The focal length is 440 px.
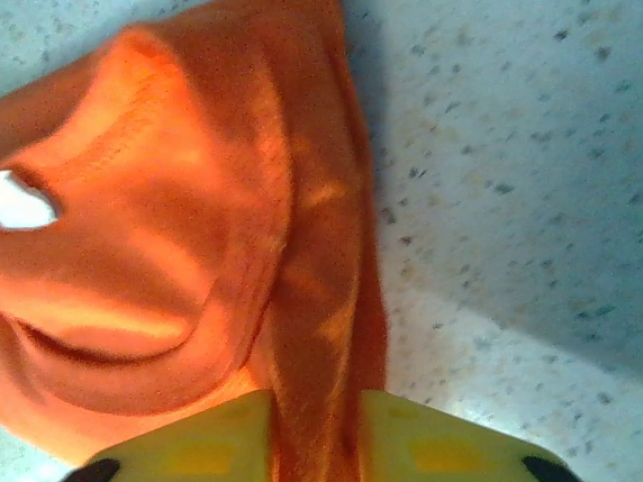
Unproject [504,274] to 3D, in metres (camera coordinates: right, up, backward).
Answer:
(0.043, -0.008, -0.104)

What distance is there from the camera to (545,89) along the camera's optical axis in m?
0.092

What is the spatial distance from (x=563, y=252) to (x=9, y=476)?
37.2cm

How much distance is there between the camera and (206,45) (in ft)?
0.286

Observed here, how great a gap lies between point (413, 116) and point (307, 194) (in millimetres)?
34

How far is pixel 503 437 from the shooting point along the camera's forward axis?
6.9 cm

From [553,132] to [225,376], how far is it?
0.289 ft

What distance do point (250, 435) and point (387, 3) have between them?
3.83 inches

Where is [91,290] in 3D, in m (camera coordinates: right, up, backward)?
(-0.061, -0.013, -0.115)

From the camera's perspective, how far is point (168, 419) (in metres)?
0.106

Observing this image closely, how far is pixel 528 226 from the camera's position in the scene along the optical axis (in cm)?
9.9

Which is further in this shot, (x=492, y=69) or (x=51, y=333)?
(x=51, y=333)

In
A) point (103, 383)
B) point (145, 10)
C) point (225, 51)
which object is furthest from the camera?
point (145, 10)

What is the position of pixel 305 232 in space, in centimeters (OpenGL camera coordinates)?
(-0.4, 0.2, -9.6)

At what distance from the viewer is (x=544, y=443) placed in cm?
10.8

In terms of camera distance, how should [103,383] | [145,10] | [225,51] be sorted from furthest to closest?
[145,10] → [103,383] → [225,51]

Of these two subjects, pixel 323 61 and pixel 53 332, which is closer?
pixel 323 61

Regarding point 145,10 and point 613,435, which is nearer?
point 613,435

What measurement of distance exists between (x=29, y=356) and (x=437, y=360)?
119 mm

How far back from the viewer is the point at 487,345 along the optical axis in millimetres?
110

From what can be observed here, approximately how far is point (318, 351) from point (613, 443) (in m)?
0.072

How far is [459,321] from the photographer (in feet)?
0.367

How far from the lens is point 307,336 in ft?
0.301
